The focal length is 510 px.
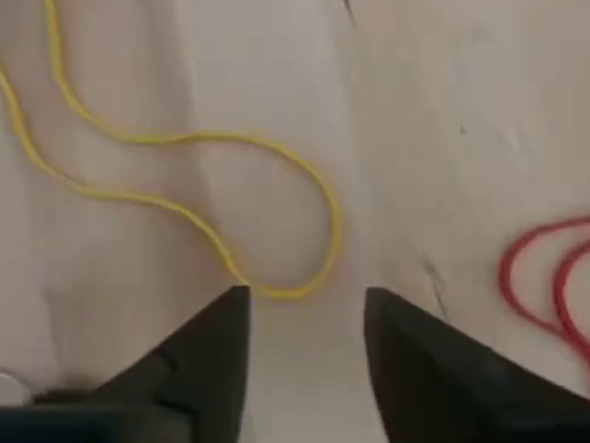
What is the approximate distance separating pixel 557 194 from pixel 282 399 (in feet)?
0.301

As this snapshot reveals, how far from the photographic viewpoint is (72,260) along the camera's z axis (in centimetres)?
13.7

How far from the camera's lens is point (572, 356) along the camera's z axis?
139 millimetres

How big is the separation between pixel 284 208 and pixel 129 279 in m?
0.047

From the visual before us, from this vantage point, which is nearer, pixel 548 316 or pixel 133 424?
pixel 133 424

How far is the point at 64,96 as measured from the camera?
5.33 inches

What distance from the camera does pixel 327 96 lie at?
0.448ft

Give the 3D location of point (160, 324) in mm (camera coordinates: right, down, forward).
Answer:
(-37, 28, 137)

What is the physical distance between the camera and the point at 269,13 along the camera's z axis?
0.446 feet

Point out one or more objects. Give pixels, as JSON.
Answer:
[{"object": "thin yellow rubber band", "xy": [157, 138]}, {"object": "red rubber band", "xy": [567, 285]}]

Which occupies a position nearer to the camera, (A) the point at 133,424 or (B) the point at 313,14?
(A) the point at 133,424

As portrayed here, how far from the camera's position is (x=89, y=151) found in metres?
0.136

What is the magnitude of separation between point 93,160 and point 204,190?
0.104 feet

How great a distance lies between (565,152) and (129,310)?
0.125 meters

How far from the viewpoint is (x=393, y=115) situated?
0.137 m

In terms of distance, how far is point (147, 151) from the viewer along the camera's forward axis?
0.447 ft

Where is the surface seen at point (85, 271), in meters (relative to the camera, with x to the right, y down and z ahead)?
(-0.058, 0.014, 0.137)

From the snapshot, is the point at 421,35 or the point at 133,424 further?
the point at 421,35
